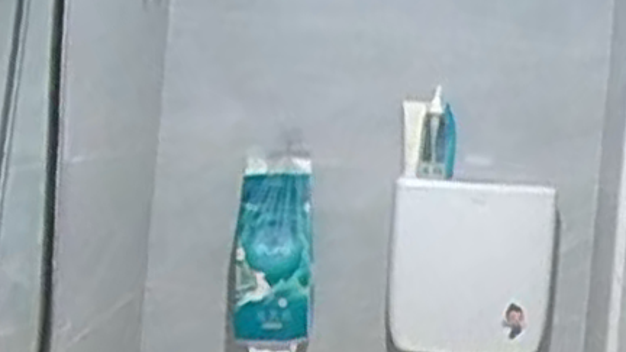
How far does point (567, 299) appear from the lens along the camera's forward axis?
225.7cm

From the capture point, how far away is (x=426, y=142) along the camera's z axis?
2231 mm

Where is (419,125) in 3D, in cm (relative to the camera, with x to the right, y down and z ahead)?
(23.9, -11.4, 224.2)

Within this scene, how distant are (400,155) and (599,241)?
0.51m

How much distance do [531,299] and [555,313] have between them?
0.08 m

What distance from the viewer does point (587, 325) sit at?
226.6cm

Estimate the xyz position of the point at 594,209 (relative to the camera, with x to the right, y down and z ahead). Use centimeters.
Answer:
(64.9, 7.9, 226.6)

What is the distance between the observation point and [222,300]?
239.8 centimetres

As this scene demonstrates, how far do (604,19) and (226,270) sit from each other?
1059mm

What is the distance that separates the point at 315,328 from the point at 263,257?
0.19 m

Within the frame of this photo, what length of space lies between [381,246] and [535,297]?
36.6 centimetres

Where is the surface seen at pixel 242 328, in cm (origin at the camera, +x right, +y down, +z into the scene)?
(-14.7, 32.4, 219.4)

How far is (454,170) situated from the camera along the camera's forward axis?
2240mm

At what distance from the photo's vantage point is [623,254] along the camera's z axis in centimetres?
201.5

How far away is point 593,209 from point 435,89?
0.46 metres

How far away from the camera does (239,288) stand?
7.183ft

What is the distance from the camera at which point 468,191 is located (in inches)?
87.27

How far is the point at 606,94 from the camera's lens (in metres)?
2.28
